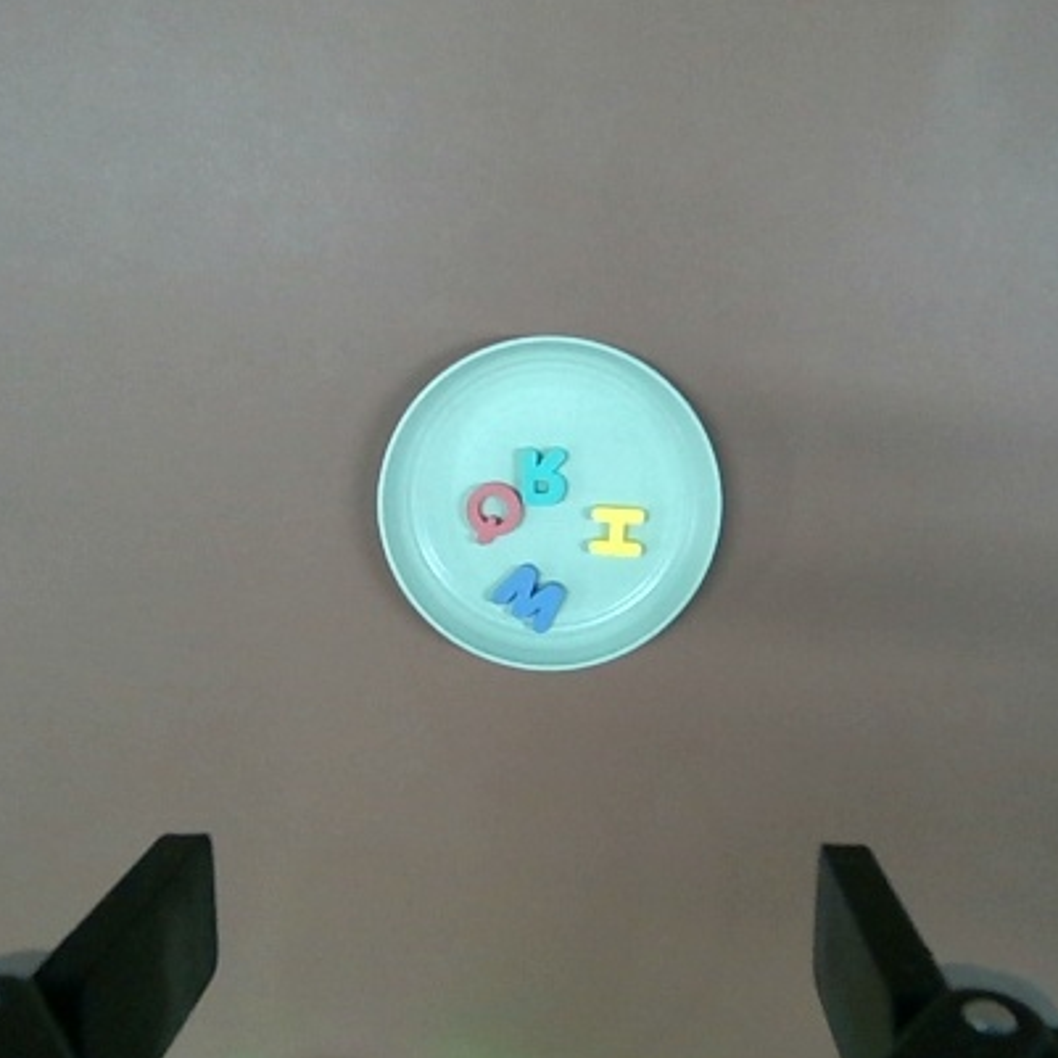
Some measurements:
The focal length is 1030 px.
For a 50 cm opening, is the plate at (550, 497) narrow enough? (Y/N)
Y.
What's the camera depth reading for the plate at (550, 497)?
61.3 cm.
